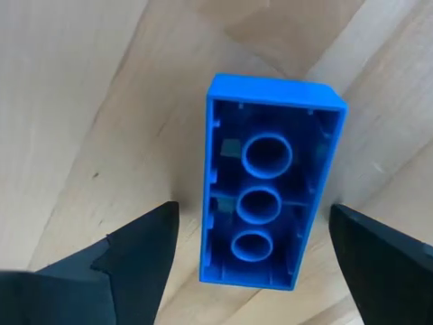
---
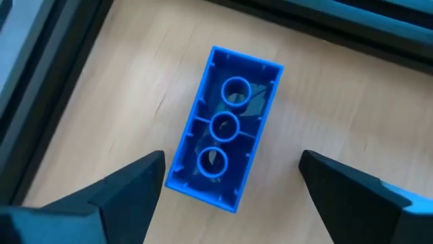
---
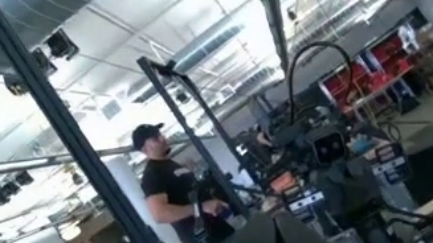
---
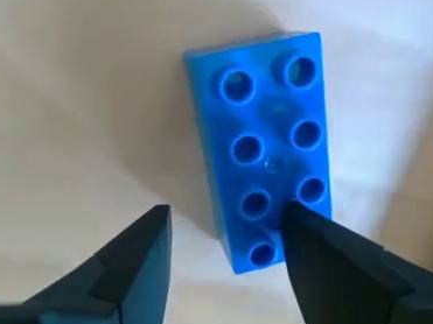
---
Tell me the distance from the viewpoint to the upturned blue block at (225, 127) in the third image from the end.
It's about 102 mm away.

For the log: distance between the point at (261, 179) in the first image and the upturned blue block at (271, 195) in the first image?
Straight line: 8 mm.

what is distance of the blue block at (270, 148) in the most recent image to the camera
That's 98 mm.

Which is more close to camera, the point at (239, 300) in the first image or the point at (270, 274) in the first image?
The point at (270, 274) in the first image sits closer.

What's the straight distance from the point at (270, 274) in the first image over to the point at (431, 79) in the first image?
Estimated: 79 mm.

